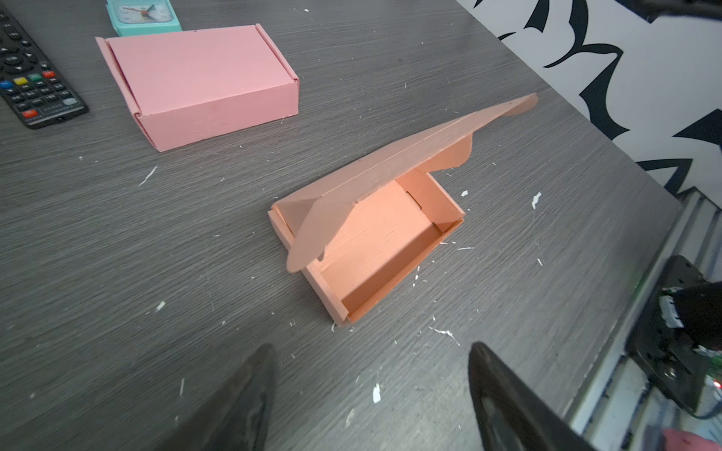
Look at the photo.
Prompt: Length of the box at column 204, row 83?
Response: about 15.4 cm

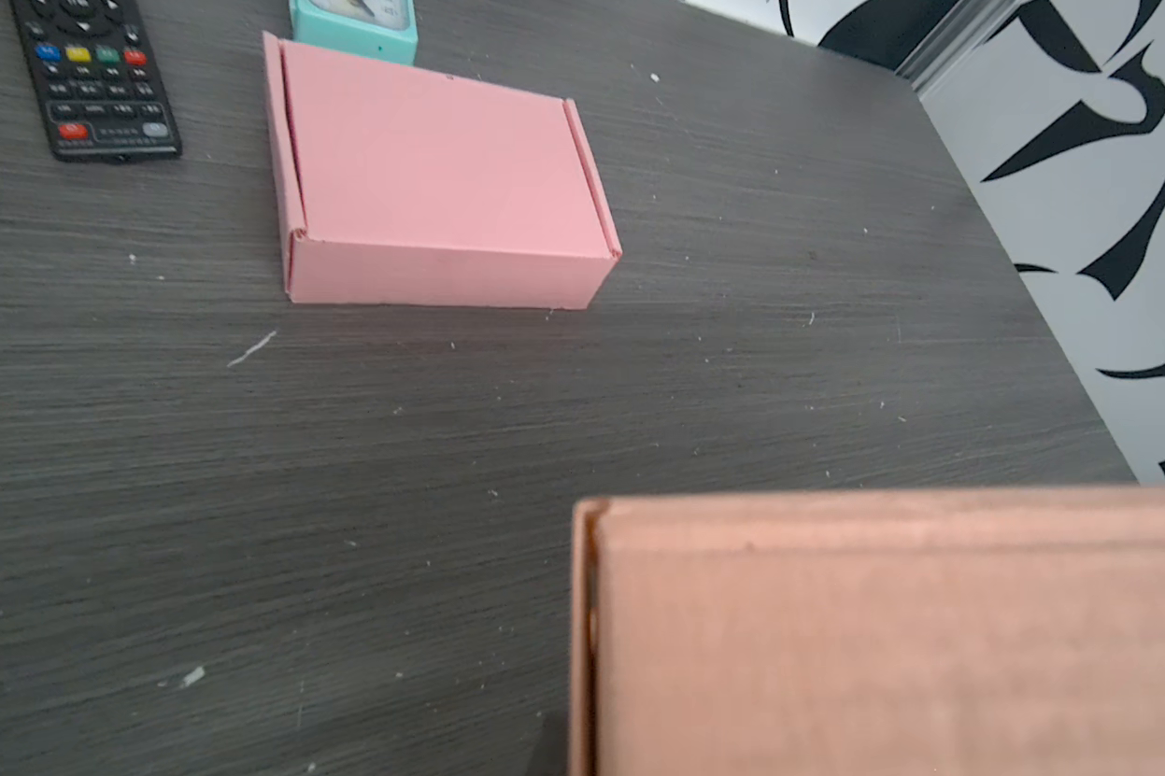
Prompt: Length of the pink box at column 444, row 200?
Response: about 15.5 cm

